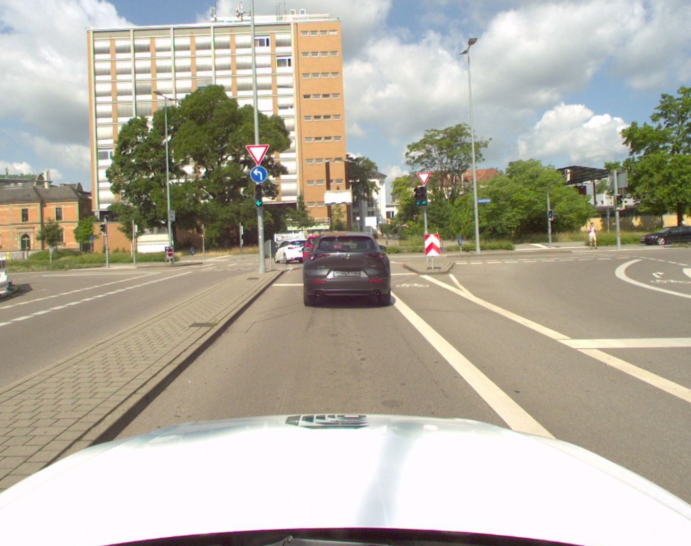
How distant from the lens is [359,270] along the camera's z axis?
379 inches

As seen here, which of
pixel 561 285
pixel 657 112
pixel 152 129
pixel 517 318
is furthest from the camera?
pixel 152 129

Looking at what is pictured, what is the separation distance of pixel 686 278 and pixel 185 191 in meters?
47.0

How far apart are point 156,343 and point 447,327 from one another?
435 cm

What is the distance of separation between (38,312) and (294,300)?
18.9 ft

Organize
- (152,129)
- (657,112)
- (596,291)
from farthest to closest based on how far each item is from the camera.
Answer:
(152,129) > (657,112) > (596,291)

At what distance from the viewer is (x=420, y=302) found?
35.1 feet

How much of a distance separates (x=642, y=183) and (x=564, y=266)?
1611 inches

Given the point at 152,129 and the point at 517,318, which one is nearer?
the point at 517,318

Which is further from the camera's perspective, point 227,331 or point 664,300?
point 664,300

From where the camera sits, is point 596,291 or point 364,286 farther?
point 596,291

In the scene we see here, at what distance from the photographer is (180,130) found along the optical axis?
5445 cm

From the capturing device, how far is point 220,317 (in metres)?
8.24

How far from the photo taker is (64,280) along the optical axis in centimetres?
2209

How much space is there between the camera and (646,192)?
168ft

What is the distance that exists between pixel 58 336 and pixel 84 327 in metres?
0.80

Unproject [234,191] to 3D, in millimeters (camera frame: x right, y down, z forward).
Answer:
(-13099, -9354, 56275)

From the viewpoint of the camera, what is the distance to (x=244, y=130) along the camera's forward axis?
54.7 metres

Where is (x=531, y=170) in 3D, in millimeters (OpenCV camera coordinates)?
(17297, -9605, 46843)

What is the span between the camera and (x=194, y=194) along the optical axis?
175 ft

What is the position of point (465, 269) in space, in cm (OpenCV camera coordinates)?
(434, -17, 1858)

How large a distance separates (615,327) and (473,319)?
2.09 m

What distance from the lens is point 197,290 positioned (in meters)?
13.6
